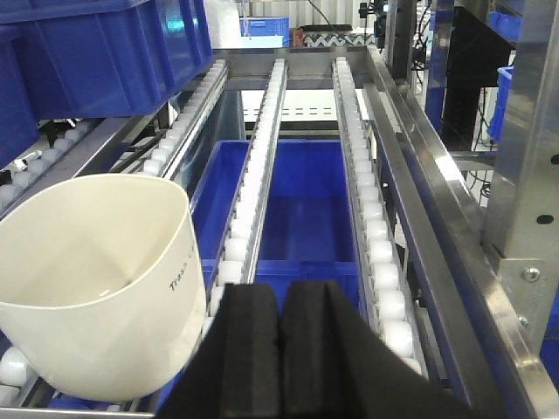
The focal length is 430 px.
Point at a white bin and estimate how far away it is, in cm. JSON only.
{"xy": [96, 278], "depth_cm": 39.3}
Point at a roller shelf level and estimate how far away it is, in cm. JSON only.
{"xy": [367, 219], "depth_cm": 46.6}
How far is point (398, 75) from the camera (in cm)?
88.5
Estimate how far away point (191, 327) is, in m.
0.320
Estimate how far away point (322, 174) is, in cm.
106.7
